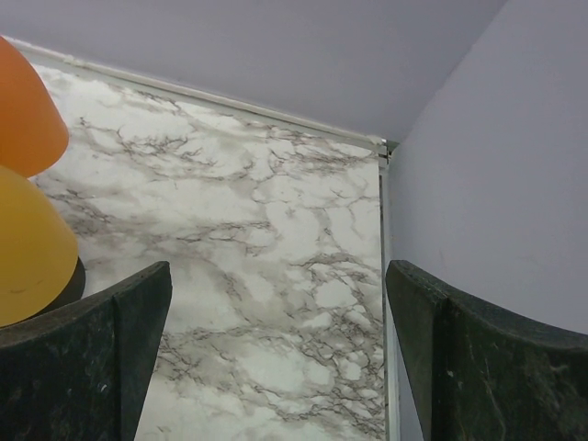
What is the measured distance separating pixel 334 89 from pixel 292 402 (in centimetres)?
45.7

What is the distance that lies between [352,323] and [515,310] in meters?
0.196

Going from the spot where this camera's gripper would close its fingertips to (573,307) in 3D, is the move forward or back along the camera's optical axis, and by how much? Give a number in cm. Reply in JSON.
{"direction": "forward", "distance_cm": 13.9}

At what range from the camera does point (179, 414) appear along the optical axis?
1.235ft

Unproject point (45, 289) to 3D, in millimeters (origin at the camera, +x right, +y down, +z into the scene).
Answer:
(-161, 43, 230)

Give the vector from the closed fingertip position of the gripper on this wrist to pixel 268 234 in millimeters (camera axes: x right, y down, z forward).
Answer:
(-31, -1, 353)

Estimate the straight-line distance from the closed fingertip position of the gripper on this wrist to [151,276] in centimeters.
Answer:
4.9

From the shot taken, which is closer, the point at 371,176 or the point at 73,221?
the point at 73,221

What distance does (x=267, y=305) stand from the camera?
455mm

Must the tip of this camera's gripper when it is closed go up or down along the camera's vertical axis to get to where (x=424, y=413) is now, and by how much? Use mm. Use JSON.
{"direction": "down", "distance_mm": 41}

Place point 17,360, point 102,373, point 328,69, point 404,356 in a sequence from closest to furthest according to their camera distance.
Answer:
point 17,360, point 102,373, point 404,356, point 328,69

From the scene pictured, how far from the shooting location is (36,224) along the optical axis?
7.85 inches

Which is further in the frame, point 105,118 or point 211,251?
point 105,118

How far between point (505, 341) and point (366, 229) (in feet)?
1.594

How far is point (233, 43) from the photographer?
0.524 m

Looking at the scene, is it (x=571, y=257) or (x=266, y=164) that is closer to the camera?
(x=571, y=257)

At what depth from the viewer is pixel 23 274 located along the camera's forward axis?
203 mm

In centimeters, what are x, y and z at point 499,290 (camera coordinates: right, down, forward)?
(20.8, 7.0, 36.6)

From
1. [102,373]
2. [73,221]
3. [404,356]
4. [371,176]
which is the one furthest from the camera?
[371,176]

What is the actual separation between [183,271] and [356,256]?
24.0cm

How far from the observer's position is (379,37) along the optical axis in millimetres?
497

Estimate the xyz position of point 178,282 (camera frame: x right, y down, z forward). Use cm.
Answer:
(-14.2, 7.3, 43.9)

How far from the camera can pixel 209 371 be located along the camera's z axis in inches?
15.85

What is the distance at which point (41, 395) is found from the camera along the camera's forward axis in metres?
0.071

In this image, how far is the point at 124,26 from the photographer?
0.514 metres

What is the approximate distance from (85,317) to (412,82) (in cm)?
57.4

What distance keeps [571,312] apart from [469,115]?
283 millimetres
